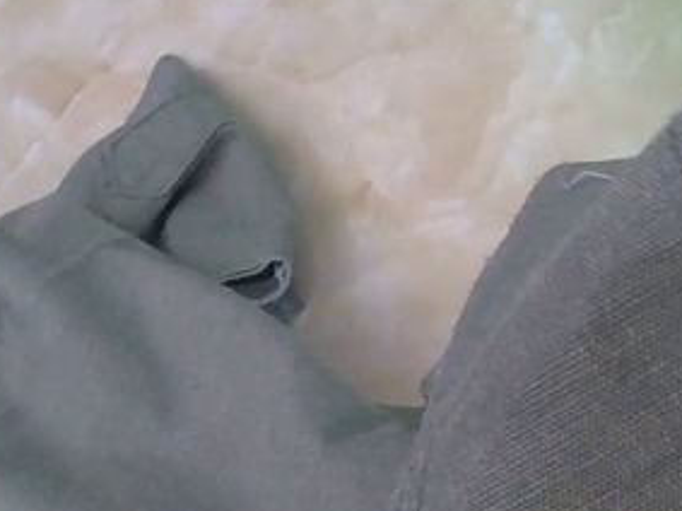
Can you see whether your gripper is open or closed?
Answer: No, the gripper can't be made out.
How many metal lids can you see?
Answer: None
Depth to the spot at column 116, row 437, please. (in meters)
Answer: 0.284 metres.
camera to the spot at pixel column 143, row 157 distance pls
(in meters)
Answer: 0.326 metres.
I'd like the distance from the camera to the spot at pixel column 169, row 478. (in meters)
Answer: 0.274 metres.
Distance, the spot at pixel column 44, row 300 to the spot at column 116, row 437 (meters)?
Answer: 0.047 metres.
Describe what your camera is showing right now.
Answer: Grey-green fabric, apparently a garment, lies across a pale, cream and peach mottled surface. Part of it is folded over with a visible stitched edge at the upper left, and coarser woven cloth fills the right side close to the camera.
